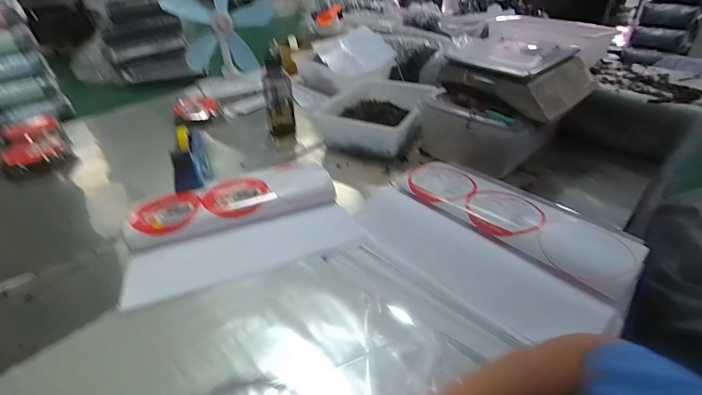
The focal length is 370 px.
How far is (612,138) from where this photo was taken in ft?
3.636

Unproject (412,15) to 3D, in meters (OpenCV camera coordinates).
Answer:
(0.312, -0.923, 1.902)

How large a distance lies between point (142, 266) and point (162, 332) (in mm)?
233

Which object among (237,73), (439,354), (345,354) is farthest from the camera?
(237,73)

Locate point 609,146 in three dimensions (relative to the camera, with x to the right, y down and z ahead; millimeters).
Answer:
(761, -149, 1100)

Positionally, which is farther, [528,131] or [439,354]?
[528,131]

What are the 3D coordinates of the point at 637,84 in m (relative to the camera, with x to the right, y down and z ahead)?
(0.859, -0.338, 1.120)

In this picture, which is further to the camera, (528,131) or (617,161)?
(617,161)

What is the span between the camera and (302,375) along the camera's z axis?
533mm

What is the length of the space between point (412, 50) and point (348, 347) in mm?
1293

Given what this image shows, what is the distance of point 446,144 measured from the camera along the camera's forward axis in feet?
3.549

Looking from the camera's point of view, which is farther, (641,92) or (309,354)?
(641,92)

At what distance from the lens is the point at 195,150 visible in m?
0.964

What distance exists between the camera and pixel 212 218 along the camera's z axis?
81.8 centimetres

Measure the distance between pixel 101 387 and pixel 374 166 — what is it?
0.769 meters

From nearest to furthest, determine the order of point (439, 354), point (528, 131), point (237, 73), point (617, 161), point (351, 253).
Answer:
point (439, 354) → point (351, 253) → point (528, 131) → point (617, 161) → point (237, 73)

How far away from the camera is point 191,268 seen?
2.914 ft

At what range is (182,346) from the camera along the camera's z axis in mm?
601

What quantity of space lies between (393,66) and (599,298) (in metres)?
1.186

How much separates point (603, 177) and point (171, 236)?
1083mm

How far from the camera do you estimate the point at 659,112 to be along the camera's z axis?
3.437 feet

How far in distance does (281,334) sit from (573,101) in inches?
35.76

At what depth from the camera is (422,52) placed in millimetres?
1490
